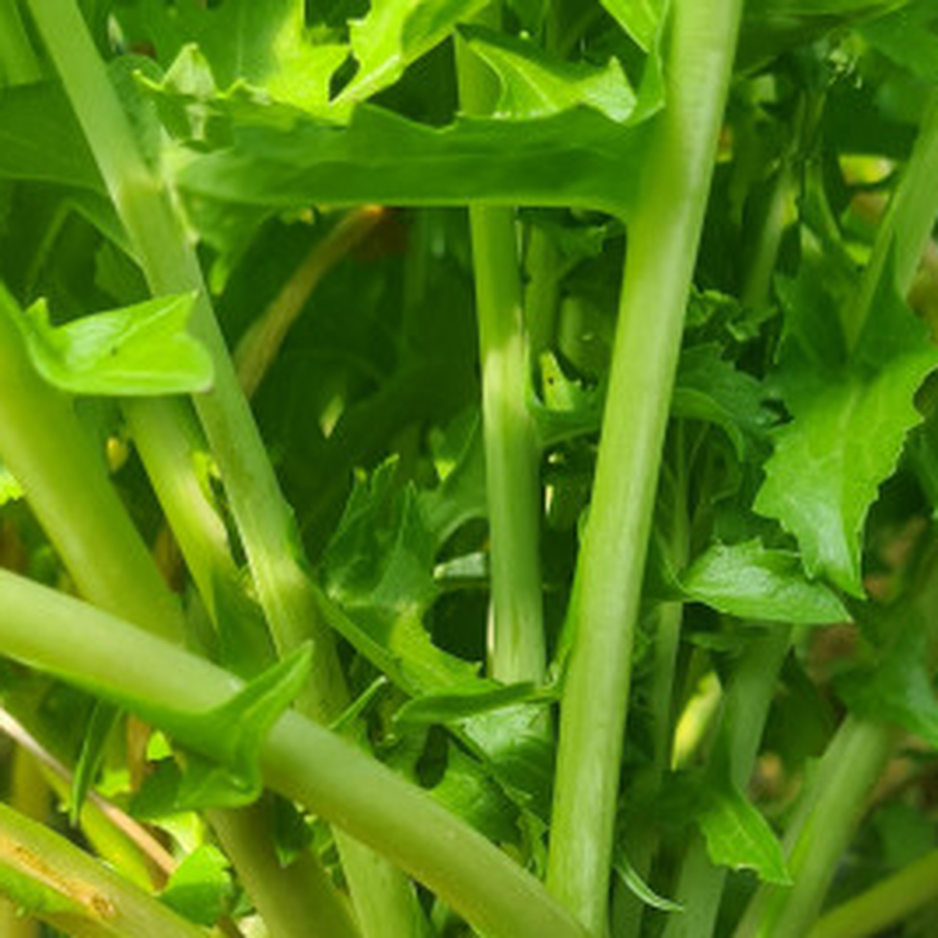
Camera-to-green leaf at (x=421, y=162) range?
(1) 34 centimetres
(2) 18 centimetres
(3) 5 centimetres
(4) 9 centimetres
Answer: (1)
